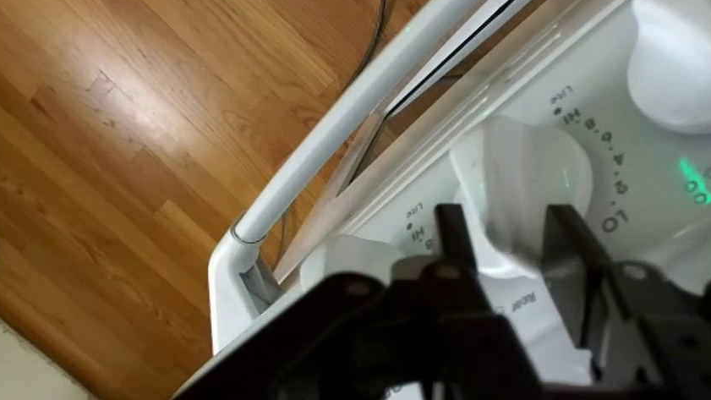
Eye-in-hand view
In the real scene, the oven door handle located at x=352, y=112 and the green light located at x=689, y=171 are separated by 0.165 meters, point to point.
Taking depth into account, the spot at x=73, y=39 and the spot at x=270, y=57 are 0.407 meters apart.
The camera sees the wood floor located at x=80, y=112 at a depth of 1.312 meters.
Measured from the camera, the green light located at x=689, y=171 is 0.160 meters away.
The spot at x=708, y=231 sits 0.151 meters from the camera.
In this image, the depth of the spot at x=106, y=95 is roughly 1.279 meters.
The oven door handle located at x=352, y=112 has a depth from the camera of 0.294 meters.
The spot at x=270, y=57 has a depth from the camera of 1.158 meters.
